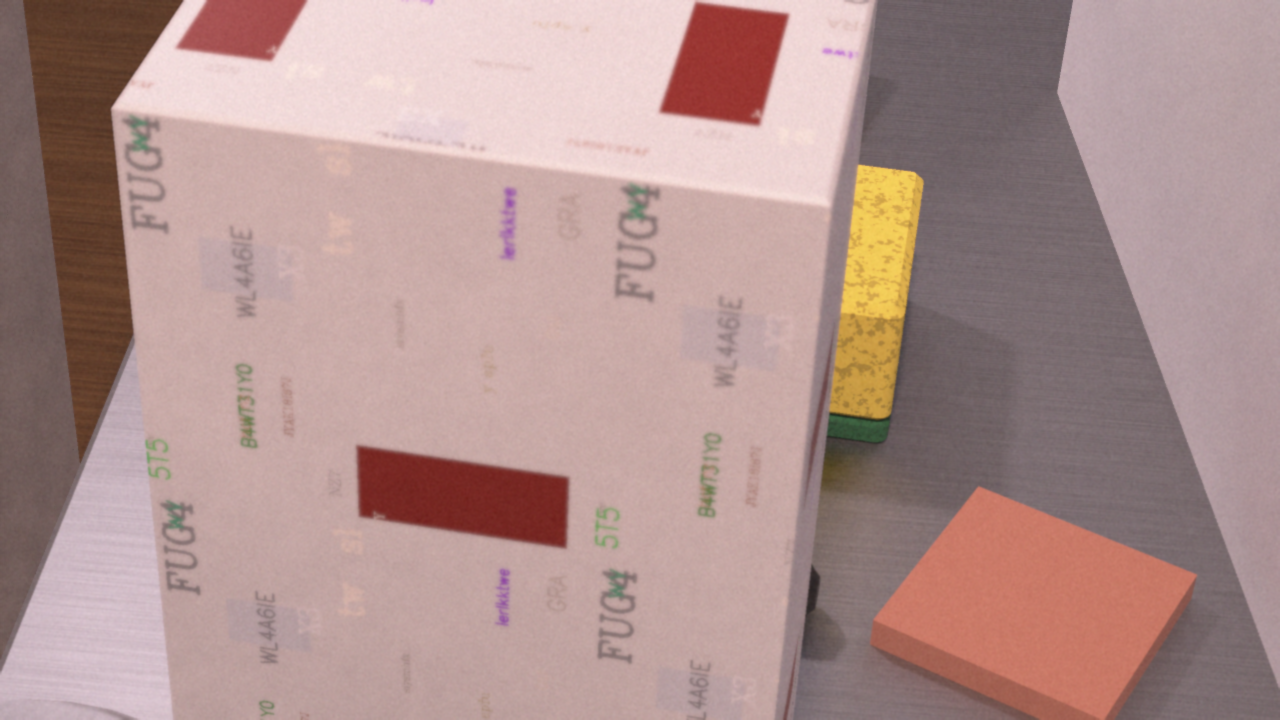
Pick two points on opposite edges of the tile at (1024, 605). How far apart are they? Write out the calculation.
Physical span: about 5.2 cm
Opposite edges: (920, 560), (1150, 661)
Apparent span = sqrt((1150 - 920)^2 + (661 - 560)^2) = 251 px
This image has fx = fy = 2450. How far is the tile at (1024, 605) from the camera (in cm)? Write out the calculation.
Depth = focal length * physical span / apparent span = 2450 * 5.2 / 251 = 50.8 cm
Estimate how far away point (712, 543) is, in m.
0.369
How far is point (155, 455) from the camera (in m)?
0.379
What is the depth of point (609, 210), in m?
0.336
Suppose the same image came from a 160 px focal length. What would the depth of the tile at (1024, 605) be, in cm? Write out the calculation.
Depth = focal length * physical span / apparent span = 160 * 5.2 / 251 = 3.3 cm
